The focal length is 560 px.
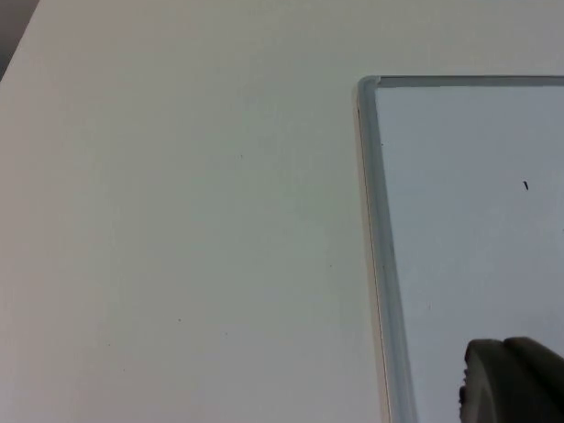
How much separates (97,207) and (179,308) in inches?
5.04

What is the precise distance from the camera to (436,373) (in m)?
0.392

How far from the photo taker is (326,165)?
0.521m

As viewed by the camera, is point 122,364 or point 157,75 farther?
point 157,75

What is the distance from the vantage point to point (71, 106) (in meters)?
0.570

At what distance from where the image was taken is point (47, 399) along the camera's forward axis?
38.2 centimetres

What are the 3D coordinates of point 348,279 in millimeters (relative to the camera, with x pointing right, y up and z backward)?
(52, -54, -442)

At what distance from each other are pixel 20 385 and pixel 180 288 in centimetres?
12.7

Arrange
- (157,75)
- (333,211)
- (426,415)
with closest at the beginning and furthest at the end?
(426,415) < (333,211) < (157,75)

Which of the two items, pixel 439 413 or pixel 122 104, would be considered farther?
pixel 122 104

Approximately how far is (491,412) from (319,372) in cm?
30.4

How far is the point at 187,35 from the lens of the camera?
0.652m

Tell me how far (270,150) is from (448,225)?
177 millimetres

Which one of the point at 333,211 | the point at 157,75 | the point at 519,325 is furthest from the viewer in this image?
the point at 157,75

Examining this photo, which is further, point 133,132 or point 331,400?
point 133,132

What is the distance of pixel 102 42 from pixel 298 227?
0.339m

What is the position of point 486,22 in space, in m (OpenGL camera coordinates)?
(0.240, 0.221, -0.671)

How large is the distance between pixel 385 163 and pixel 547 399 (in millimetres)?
440

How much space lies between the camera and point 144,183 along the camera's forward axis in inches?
19.93

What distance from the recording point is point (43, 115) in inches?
22.12

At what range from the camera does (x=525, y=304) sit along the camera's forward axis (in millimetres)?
427

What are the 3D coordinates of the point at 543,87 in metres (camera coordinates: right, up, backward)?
(0.270, 0.128, -0.588)

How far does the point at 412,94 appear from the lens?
58.4 cm
